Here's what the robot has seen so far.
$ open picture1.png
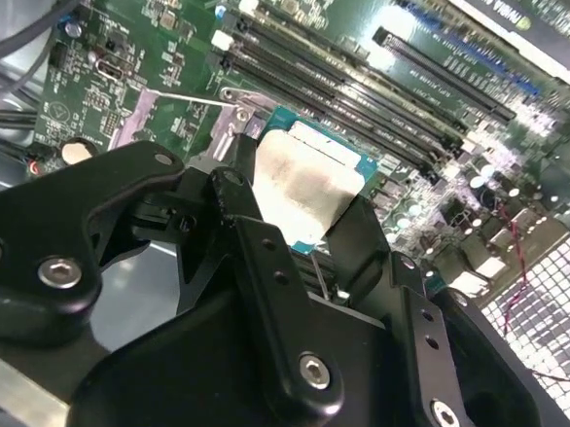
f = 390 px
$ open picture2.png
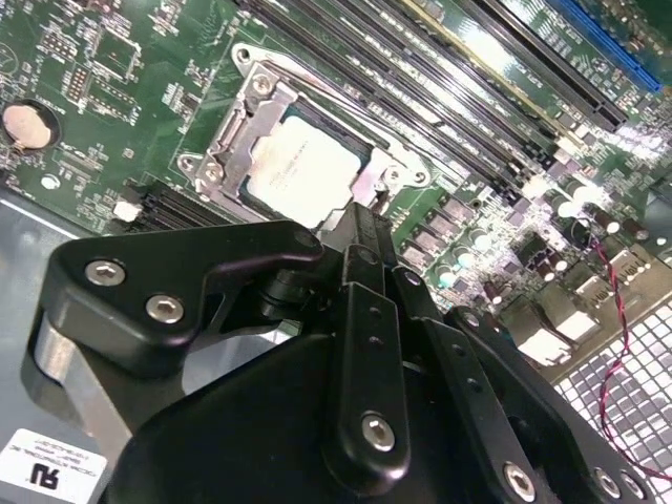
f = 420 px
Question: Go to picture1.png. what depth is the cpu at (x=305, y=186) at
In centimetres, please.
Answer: 14.8

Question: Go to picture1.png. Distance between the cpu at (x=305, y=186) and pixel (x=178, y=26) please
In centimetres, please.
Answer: 12.1

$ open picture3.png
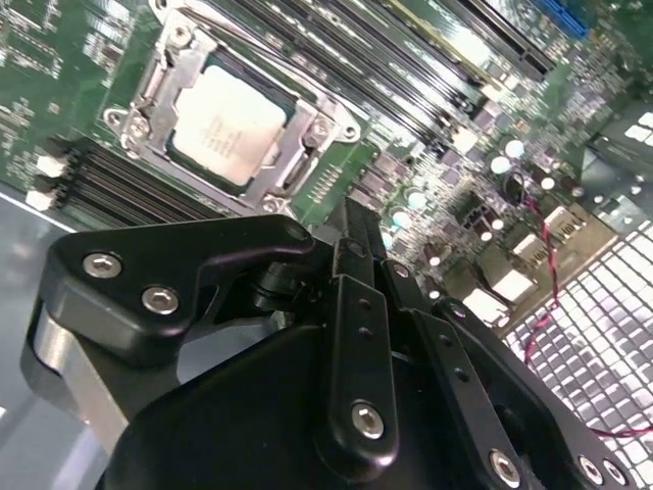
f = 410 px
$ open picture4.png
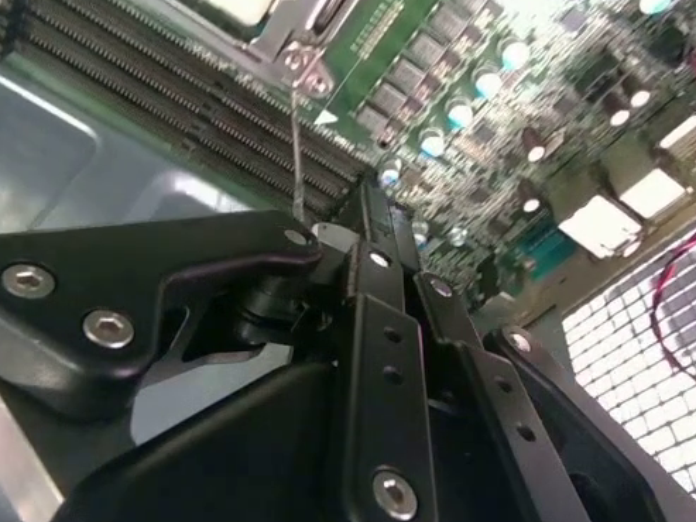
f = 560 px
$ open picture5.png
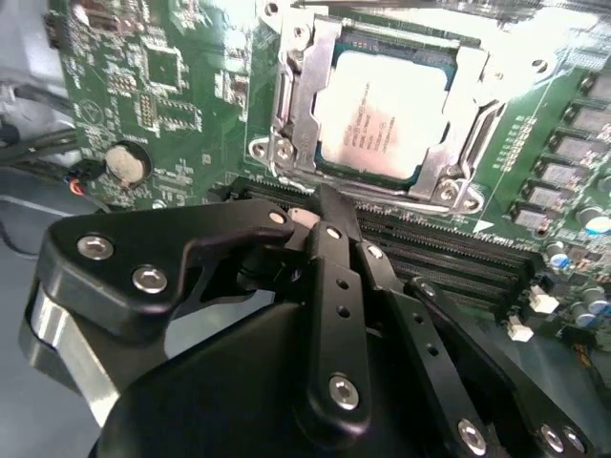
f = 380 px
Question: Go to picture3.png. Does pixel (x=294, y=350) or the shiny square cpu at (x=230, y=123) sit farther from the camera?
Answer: shiny square cpu at (x=230, y=123)

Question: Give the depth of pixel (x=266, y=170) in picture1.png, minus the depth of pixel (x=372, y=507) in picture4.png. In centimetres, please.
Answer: 8.2

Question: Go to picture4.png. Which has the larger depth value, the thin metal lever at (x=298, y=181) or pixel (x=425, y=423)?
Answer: thin metal lever at (x=298, y=181)

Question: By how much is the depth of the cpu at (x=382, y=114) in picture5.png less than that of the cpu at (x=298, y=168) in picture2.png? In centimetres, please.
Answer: 4.8

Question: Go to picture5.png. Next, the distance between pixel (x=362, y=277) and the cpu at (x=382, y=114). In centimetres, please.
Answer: 6.4

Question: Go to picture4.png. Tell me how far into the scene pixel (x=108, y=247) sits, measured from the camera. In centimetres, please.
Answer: 8.3

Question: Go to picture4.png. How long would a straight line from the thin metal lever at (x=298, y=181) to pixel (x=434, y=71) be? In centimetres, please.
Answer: 6.6

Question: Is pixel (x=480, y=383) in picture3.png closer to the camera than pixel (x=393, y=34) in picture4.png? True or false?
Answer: true

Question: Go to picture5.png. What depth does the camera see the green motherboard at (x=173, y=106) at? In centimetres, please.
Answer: 16.9

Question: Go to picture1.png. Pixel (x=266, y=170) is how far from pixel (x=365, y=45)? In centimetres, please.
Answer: 10.8

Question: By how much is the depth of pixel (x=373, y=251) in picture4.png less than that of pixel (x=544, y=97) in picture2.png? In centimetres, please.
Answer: 5.5

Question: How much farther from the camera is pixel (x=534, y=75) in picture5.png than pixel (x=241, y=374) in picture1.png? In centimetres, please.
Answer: 6.2

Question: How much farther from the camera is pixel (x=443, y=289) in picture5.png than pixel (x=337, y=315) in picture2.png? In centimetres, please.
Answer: 9.2

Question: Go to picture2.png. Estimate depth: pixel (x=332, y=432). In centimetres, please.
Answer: 6.3

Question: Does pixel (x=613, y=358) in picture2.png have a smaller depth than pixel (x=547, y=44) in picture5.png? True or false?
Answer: false

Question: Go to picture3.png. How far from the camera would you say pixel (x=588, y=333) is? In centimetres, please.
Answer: 16.6

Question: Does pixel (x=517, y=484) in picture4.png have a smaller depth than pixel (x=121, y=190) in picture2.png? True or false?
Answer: true

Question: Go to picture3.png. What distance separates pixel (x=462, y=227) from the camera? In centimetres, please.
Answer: 20.2

